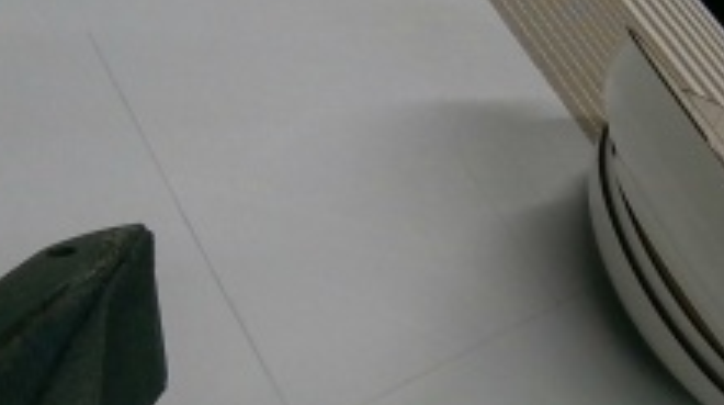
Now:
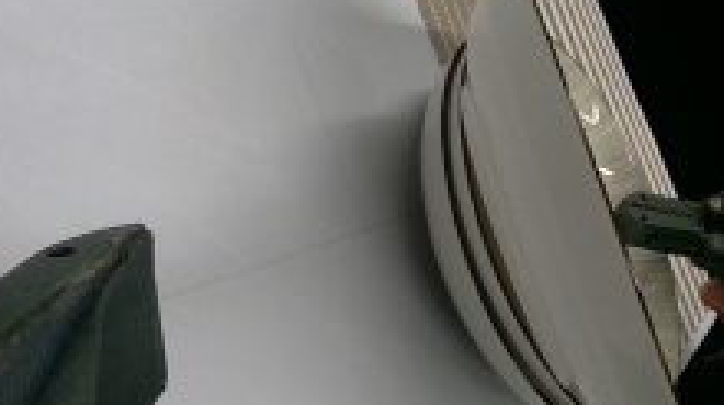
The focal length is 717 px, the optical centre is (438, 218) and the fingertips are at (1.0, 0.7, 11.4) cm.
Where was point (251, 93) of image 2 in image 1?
[432, 207]
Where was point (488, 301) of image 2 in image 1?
[690, 347]
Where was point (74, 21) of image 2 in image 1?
[289, 184]
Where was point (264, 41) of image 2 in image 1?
[434, 162]
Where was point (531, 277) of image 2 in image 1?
[721, 313]
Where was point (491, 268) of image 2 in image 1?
[684, 314]
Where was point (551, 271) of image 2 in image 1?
out of view
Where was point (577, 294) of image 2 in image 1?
out of view
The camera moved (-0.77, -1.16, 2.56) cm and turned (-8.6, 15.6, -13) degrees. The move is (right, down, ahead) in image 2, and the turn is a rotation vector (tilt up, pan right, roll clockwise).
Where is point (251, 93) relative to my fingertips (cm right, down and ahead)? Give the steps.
Match in image 1: (432, 207)
Lens distortion: small
With the camera's turn undone = (432, 207) rotated by (8.6, -15.6, 13) degrees = (247, 72)
Parallax in y = 72 − 93 = -21 px
Pixels from centre = 72 − 218 = -146 px
Depth = (focal length × move down − pixels from centre × move ahead) / parallax = (717 × (-1.16) − (-146) × 2.56) / (-21) = (-831.72 − (-373.76)) / (-21) = -457.96 / (-21) = 21.8 cm
Right of the camera = (x − centre x) × depth / focal length = (251 − 438) × 21.8 / 717 = -5.7 cm
Down from the camera = (y − centre y) × depth / focal length = (93 − 218) × 21.8 / 717 = -3.8 cm
From the fingertips = (right, down, depth) − fingertips = (-5.7, -3.8, 21.8) − (1.0, 0.7, 11.4) = (-6.7, -4.5, 10.4) cm
Between the fingers? no
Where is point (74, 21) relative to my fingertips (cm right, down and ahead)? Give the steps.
Match in image 1: (289, 184)
Lens distortion: small, but the point shifts too little to triangulate reliably
Depth ≈ 17.7 cm
Right of the camera = (x − centre x) × depth / focal length = (74 − 438) × 17.7 / 717 = -9.0 cm
Down from the camera = (y − centre y) × depth / focal length = (21 − 218) × 17.7 / 717 = -4.9 cm
From the fingertips = (right, down, depth) − fingertips = (-9.0, -4.9, 17.7) − (1.0, 0.7, 11.4) = (-10.0, -5.6, 6.3) cm
Between the fingers? no
